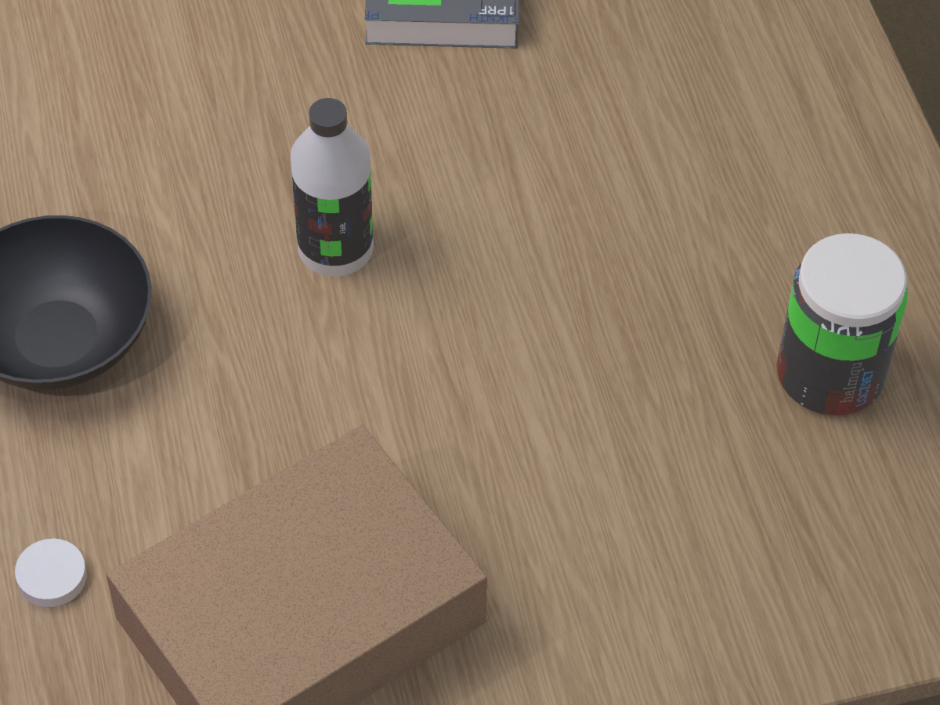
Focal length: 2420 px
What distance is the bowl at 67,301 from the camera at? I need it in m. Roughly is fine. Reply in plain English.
Maybe 2.0 meters.
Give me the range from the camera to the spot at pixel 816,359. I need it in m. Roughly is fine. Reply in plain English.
Estimated at 1.9 meters.
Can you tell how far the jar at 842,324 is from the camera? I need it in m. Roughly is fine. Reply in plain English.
Close to 1.9 meters.
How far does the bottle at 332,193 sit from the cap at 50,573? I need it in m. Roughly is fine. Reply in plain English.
I'd say 0.4 meters.
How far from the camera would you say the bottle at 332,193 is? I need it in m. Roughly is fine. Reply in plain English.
I'd say 1.9 meters.
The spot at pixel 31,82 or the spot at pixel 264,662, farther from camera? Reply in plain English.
The spot at pixel 31,82 is further away.
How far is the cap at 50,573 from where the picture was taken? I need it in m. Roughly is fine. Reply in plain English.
The depth is 1.9 meters.
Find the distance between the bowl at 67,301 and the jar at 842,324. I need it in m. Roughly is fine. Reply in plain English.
roughly 0.6 meters
